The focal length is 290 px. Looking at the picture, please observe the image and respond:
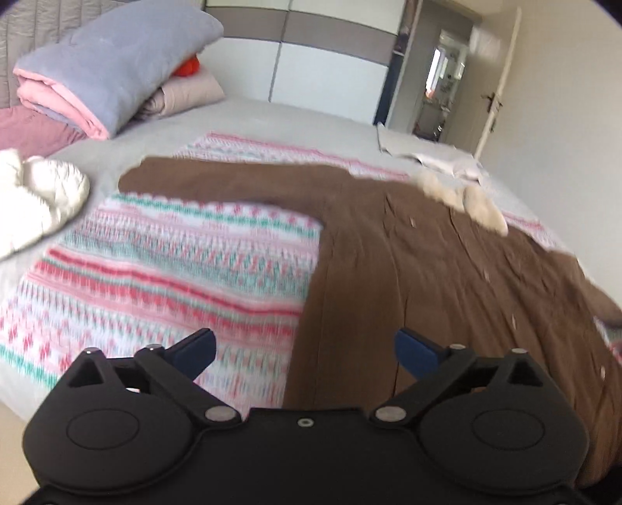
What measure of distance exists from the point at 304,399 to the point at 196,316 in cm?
13.0

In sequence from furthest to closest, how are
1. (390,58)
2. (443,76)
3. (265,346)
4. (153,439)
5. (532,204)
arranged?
1. (443,76)
2. (390,58)
3. (532,204)
4. (265,346)
5. (153,439)

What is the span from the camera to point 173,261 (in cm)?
31.5

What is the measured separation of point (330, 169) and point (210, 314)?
37.3 centimetres

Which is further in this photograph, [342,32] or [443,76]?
[443,76]

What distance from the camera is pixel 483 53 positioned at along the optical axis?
69.04 inches

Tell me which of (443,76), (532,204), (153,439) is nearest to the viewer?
(153,439)

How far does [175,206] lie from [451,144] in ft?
9.248

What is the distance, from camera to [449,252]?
419 millimetres

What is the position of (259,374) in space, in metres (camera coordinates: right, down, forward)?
(-0.038, 0.094, 0.231)

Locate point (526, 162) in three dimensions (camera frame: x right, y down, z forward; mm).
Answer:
(1555, -709, 1494)

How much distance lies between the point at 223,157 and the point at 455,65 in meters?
4.284

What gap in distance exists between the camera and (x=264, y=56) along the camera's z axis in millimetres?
1844

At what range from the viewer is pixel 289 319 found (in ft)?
0.936

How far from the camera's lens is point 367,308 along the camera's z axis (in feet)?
0.948

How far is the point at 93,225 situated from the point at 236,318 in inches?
10.29

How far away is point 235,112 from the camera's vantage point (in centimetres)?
105.5

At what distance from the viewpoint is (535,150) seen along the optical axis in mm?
1386

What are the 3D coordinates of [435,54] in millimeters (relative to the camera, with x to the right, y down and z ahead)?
(1836, -2926, 2936)

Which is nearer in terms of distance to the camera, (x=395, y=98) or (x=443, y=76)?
(x=395, y=98)

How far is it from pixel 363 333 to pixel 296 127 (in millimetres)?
943

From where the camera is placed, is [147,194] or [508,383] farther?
[147,194]

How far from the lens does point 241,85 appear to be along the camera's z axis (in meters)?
2.001
